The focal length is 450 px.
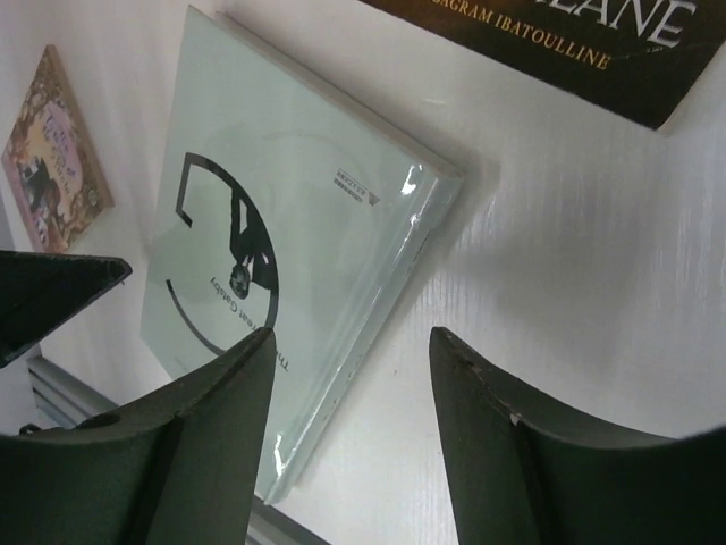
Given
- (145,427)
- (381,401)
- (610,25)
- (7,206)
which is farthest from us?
(7,206)

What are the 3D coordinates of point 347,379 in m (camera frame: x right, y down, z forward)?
(-0.007, 0.047, 0.201)

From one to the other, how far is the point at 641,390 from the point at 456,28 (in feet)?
0.400

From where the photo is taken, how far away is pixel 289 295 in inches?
7.79

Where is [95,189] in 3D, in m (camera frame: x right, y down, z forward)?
(-0.204, -0.066, 0.336)

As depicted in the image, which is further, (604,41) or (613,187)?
(613,187)

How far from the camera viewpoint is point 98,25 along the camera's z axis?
28.6 centimetres

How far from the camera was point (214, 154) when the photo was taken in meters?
0.210

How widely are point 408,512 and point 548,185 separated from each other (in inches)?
6.40

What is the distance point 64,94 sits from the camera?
331 millimetres

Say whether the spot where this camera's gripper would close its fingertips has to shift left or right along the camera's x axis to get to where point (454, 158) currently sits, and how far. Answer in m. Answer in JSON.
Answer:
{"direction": "right", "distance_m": 0.036}

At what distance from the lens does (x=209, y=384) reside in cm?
9.4

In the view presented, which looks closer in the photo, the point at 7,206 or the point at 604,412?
the point at 604,412

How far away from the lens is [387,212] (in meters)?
0.157

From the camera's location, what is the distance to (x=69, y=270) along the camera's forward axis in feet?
0.882

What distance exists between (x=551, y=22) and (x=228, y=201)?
151mm

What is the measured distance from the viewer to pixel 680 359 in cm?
12.7

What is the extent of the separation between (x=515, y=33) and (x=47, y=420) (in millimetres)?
732

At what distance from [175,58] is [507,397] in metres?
0.249

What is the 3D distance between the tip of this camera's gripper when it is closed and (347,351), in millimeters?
39

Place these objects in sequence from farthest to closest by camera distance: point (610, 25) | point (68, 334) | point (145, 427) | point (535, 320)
point (68, 334) > point (535, 320) > point (610, 25) > point (145, 427)

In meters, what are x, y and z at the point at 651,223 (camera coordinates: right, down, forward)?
(0.081, -0.015, 0.123)

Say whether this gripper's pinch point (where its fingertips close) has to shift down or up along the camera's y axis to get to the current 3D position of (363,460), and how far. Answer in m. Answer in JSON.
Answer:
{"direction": "down", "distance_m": 0.072}

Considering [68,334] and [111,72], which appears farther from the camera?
[68,334]

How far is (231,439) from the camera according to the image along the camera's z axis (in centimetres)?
9.8

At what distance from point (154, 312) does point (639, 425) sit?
0.271m

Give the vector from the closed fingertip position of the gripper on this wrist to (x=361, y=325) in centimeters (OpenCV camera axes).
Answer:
(0.3, 0.0, 3.0)
